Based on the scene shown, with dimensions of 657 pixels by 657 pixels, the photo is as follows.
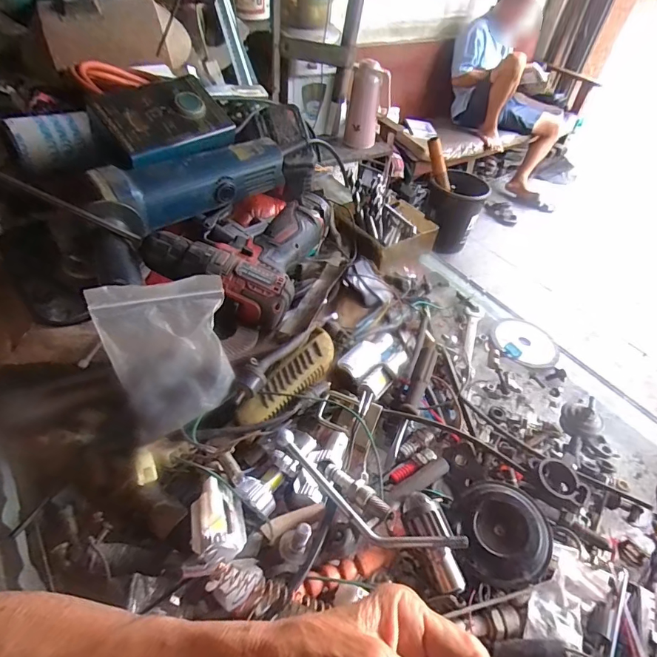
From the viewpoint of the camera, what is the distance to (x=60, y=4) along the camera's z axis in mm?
799

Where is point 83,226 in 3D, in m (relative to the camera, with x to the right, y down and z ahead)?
(-0.227, -0.095, 0.396)

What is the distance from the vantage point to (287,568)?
0.285m

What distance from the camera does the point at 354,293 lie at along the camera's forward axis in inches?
19.31

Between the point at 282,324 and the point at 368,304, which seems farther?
the point at 368,304

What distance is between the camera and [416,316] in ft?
1.595

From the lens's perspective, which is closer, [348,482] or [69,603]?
[69,603]

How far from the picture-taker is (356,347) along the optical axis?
1.405 ft

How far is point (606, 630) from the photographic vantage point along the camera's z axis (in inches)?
11.14

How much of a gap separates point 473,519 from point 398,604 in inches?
4.33

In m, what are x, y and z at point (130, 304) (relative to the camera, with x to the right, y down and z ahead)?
(-0.151, -0.018, 0.325)

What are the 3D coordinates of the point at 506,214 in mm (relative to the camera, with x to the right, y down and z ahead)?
(1106, -710, 2650)

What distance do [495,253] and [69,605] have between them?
8.226 feet

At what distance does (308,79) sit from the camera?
1.880m

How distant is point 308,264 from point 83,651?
393 millimetres

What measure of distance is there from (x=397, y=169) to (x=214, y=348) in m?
2.123

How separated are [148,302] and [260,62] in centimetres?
169.5

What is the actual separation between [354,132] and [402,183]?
0.465m

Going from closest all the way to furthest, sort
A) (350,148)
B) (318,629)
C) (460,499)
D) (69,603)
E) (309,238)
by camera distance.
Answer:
(318,629) < (69,603) < (460,499) < (309,238) < (350,148)

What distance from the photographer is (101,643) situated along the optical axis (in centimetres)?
21.8

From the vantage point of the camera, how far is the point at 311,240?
47.5cm

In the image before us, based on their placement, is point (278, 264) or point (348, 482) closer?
point (348, 482)

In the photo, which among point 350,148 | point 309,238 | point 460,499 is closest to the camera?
point 460,499
